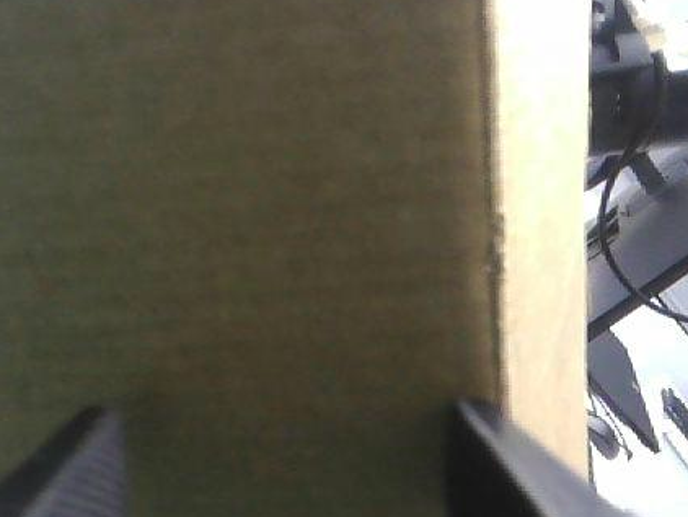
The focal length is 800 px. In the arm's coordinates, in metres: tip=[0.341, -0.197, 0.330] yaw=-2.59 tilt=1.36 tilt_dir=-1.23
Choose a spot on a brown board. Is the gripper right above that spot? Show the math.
Brown board: at (170, 144)
Where the gripper would land: (280, 467)
Error right in the picture ≈ -0.040 m
Error up in the picture ≈ 0.020 m
Picture right, in the arm's axes = (cos(yaw), sin(yaw)) = (cos(-2.59), sin(-2.59)) = (-0.852, -0.524)
Picture up, in the arm's axes = (-sin(yaw), cos(yaw)) = (0.524, -0.852)
Move = error right × picture right + error up × picture up = -0.040 × (-0.852, -0.524) + 0.020 × (0.524, -0.852) = (0.045, 0.004) m
Goal = tip + move = (0.341, -0.197) + (0.045, 0.004) = (0.386, -0.193) m
Distance to move = √(0.045² + 0.004²) = 0.045 m
Lined up (within 0.02 m)? 0.045 ≥ 0.02, so no
